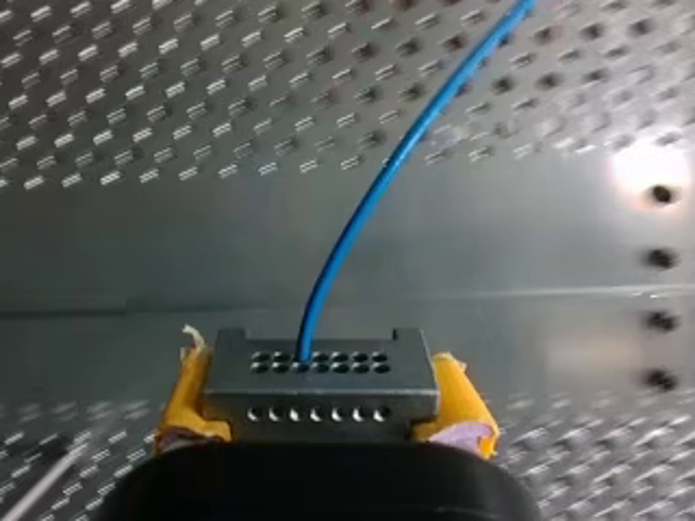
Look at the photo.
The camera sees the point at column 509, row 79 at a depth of 12 in.
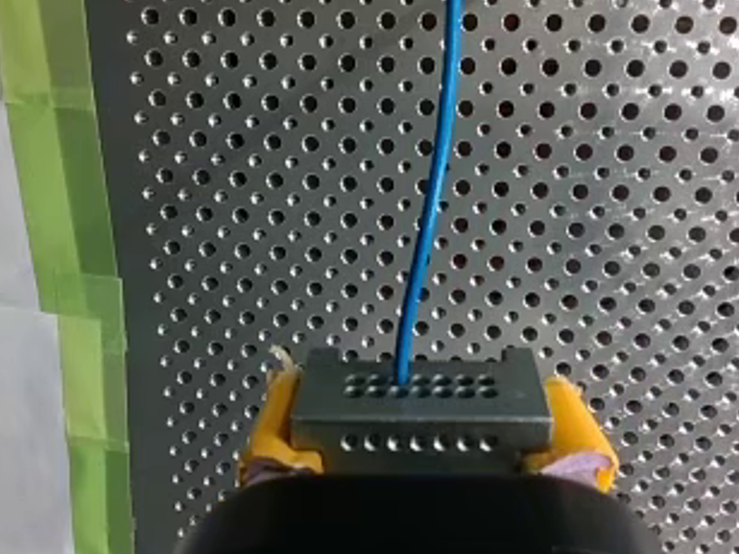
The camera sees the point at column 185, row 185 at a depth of 16 in.
